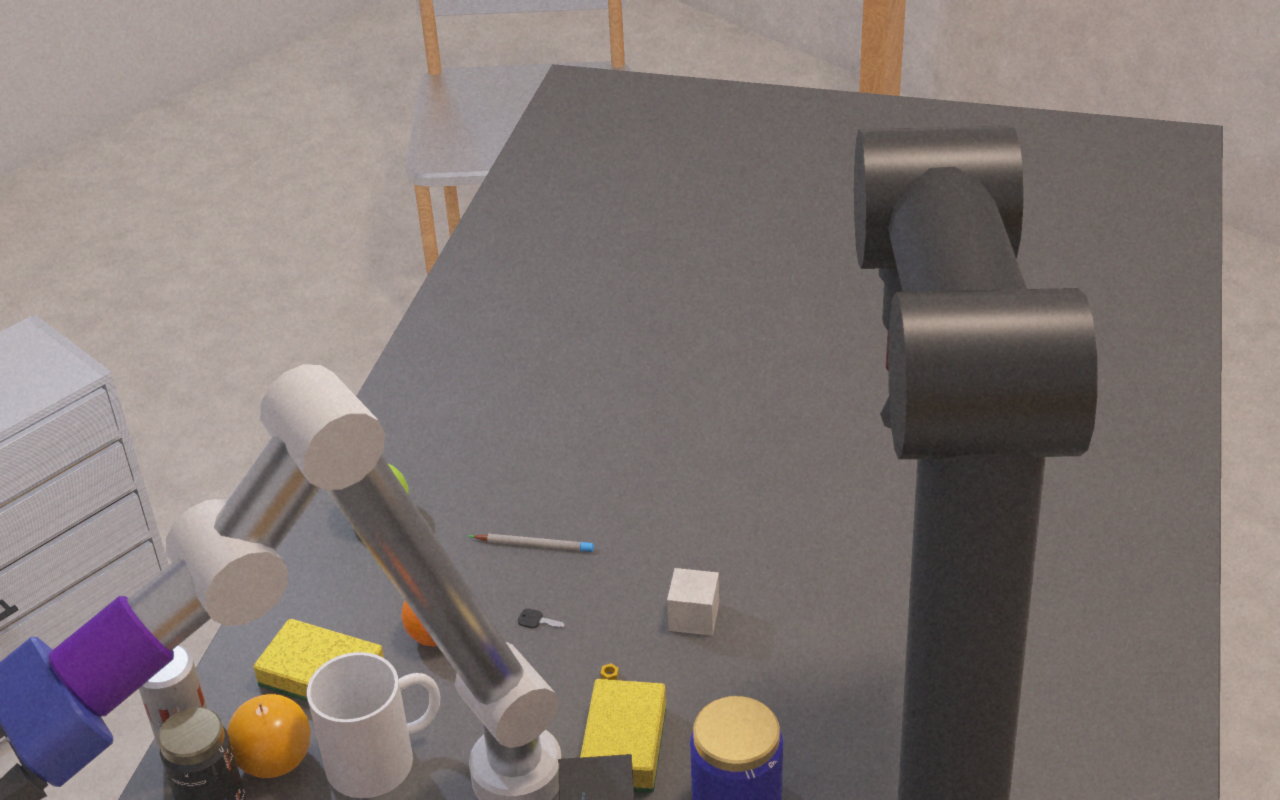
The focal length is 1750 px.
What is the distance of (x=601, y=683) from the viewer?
5.482 ft

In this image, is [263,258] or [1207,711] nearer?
[1207,711]

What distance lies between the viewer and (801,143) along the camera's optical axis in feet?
8.117

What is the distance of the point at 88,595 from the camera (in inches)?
113.01

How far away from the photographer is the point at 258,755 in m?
1.600

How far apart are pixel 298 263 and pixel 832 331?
2.058 m

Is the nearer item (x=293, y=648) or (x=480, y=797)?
(x=480, y=797)

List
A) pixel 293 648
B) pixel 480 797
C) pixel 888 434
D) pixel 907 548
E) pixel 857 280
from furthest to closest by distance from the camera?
pixel 857 280
pixel 888 434
pixel 907 548
pixel 293 648
pixel 480 797

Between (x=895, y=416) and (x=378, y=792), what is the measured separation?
71.8 cm

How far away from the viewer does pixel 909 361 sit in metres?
1.080

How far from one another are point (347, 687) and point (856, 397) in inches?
28.13

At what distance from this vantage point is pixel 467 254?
2.295 metres

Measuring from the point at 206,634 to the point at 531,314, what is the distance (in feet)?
3.895

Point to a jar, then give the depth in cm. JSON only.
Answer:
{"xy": [199, 757], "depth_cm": 153.6}

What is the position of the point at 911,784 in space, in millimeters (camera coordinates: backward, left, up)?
(-1300, -201, -285)

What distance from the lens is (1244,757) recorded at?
276.5cm

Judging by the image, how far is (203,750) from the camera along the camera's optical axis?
1535mm

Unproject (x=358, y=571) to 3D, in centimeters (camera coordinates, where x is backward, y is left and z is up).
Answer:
(-185.1, 29.7, -18.1)
